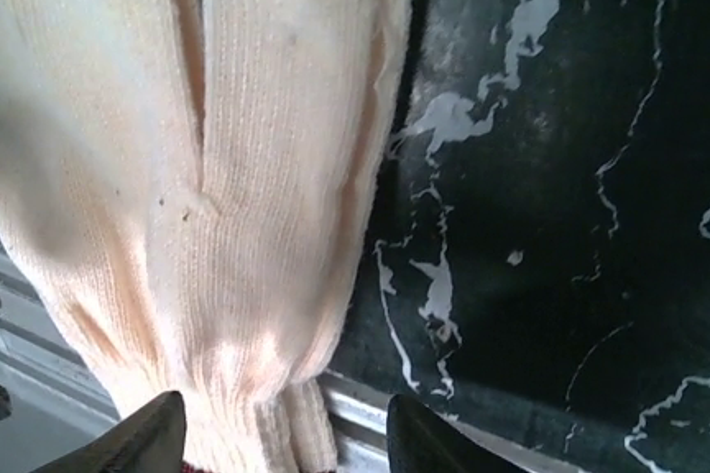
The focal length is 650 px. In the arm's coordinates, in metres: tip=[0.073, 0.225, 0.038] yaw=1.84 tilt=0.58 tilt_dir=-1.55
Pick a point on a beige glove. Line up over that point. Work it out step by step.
Beige glove: at (173, 142)
Where the gripper would land: (319, 367)
Offset right in the image ≈ -0.033 m
Offset up in the image ≈ 0.053 m
Image right, in the arm's axes = (cos(yaw), sin(yaw)) = (cos(1.84), sin(1.84)) = (-0.266, 0.964)
Image up, in the arm's axes = (-sin(yaw), cos(yaw)) = (-0.964, -0.266)
Move = offset right · image right + offset up · image up = -0.033 · (-0.266, 0.964) + 0.053 · (-0.964, -0.266) = (-0.042, -0.046) m
Target = tip + move = (0.073, 0.225) + (-0.042, -0.046) = (0.031, 0.179) m
Distance to move = √((-0.042)² + (-0.046)²) = 0.062 m
Lined up before moving (within 0.02 m)? 0.062 ≥ 0.02, so no
